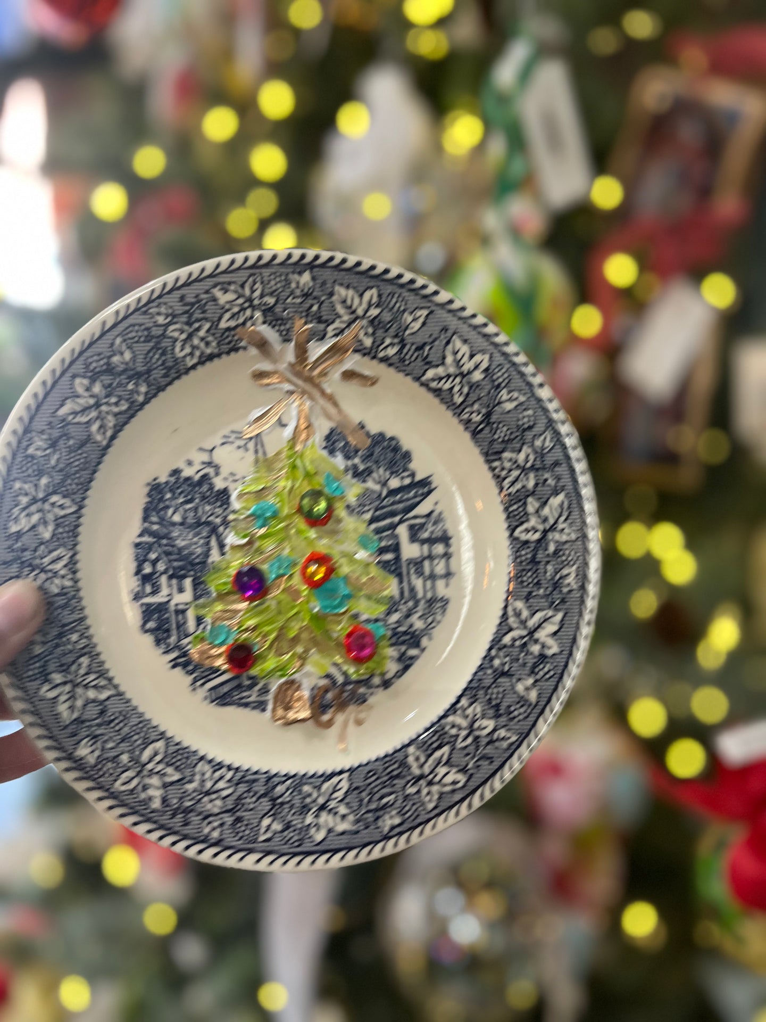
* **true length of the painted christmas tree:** 12 centimetres.
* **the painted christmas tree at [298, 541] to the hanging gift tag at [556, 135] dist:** 23 centimetres.
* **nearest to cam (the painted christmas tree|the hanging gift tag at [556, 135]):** The painted christmas tree.
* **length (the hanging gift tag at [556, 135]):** 7 centimetres.
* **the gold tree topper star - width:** 5 centimetres.
